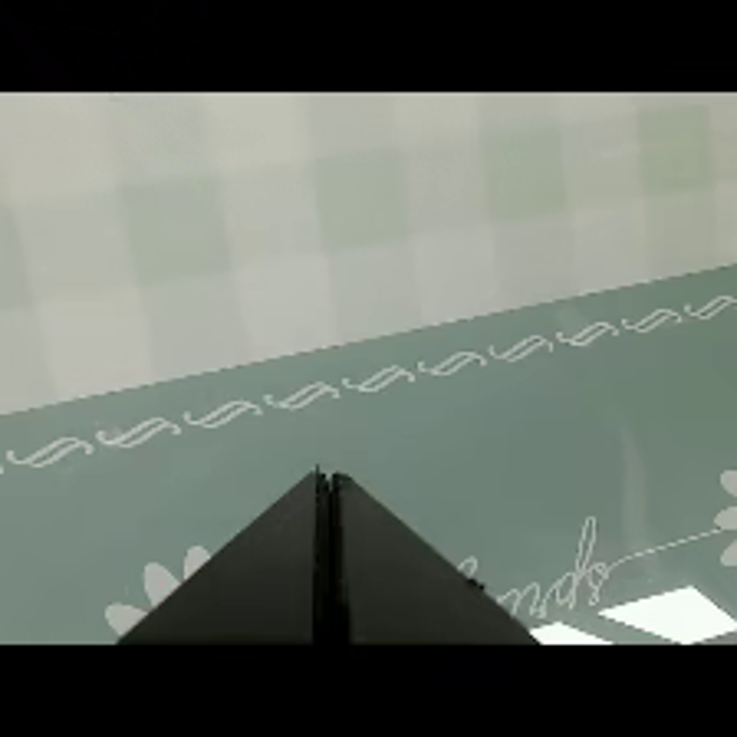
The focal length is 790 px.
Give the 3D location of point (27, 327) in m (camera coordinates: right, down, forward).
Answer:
(-0.121, -0.021, 0.302)

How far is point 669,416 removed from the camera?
384 millimetres

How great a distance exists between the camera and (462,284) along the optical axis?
0.347 meters

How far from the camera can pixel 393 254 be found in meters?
0.337

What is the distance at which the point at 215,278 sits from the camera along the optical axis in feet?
1.046

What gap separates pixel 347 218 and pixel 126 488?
0.469ft

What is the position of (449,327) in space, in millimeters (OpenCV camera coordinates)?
(46, -24, 349)

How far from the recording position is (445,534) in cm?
35.9

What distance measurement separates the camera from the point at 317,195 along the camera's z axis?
0.326 metres

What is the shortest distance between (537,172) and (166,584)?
23.9cm

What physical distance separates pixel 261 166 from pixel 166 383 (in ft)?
0.314

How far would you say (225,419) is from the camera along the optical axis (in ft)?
1.072

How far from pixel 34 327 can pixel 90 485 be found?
0.216 feet

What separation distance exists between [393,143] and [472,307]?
7.9 cm

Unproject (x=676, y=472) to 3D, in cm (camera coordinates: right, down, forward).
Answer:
(16.4, 4.5, 38.9)

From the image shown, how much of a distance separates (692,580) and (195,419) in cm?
26.2

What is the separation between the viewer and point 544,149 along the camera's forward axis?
1.147ft

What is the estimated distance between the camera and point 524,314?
14.07 inches
